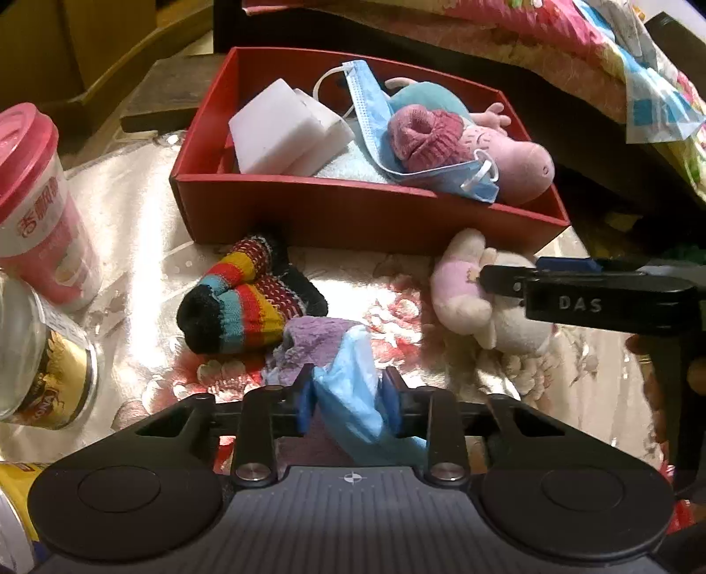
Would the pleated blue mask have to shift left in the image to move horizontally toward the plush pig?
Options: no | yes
no
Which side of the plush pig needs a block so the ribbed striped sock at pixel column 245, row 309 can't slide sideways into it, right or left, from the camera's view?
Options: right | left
left
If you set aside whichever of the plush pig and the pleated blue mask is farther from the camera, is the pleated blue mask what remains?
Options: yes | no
yes
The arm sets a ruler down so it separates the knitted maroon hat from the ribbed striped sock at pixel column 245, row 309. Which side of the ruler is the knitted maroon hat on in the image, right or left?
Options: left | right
right
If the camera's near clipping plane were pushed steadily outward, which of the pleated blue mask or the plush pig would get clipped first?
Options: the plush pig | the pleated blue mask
the pleated blue mask
